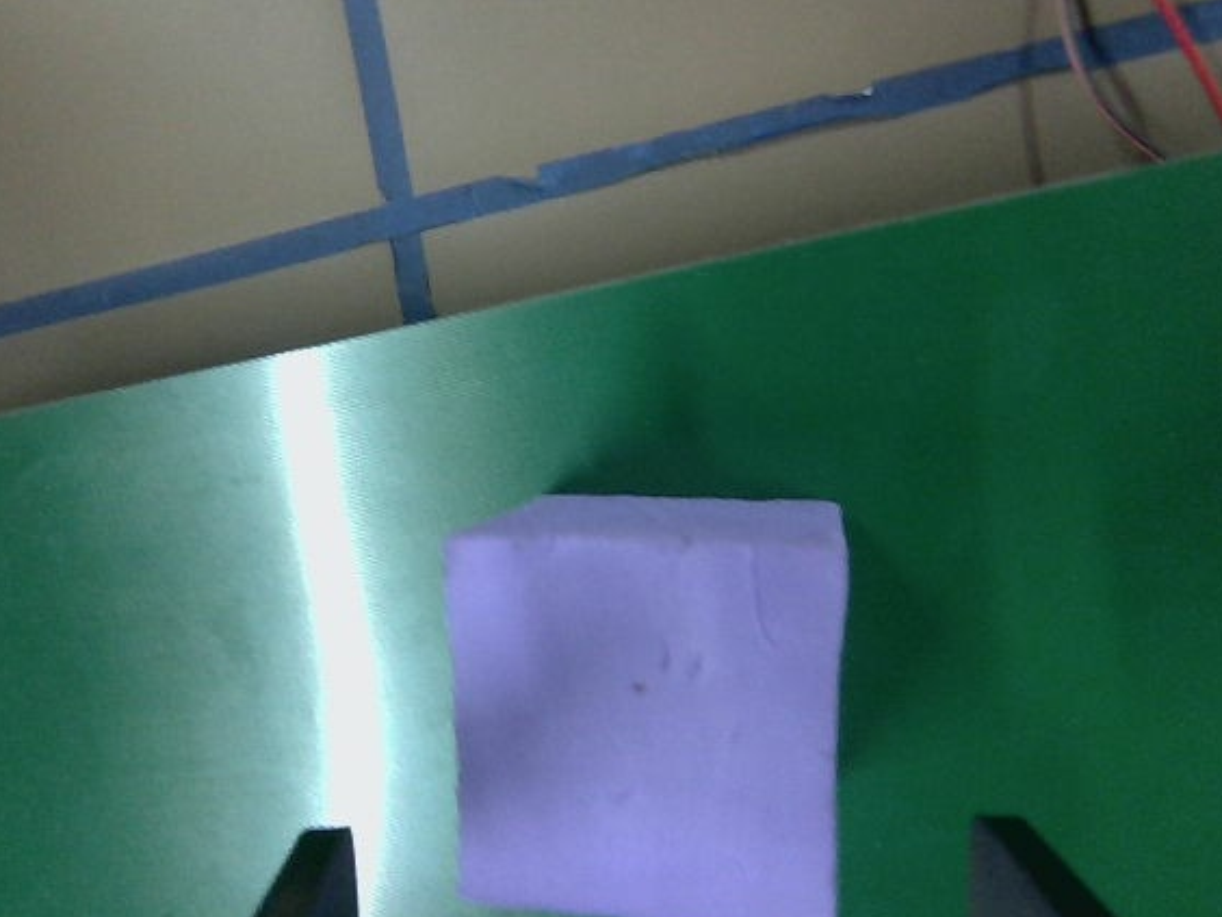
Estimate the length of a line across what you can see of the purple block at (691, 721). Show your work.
True size ≈ 6.1 cm
Endpoints: (456, 714), (837, 726)
Size in the image = √((837 - 456)² + (726 - 714)²) = 381 px
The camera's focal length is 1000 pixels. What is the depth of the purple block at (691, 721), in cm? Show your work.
Depth = focal length · true size / size in the image = 1000 · 6.1 / 381 = 16.0 cm
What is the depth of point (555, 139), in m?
0.277
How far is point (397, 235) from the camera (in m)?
0.287
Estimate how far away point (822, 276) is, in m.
0.193
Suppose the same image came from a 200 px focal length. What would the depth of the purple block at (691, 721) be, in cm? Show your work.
Depth = focal length · true size / size in the image = 200 · 6.1 / 381 = 3.2 cm
